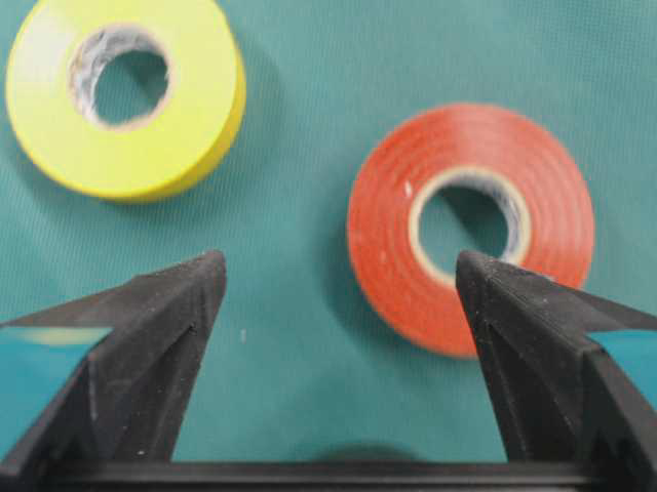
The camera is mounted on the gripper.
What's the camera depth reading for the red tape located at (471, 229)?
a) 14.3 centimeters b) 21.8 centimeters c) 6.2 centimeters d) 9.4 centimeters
b
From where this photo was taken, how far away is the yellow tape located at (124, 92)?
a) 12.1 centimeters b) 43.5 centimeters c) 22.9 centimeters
c
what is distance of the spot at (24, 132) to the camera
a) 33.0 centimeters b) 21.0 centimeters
b
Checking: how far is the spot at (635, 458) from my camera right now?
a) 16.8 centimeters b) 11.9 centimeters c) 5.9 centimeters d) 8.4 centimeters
d
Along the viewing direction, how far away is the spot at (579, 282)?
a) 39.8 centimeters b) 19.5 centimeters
b
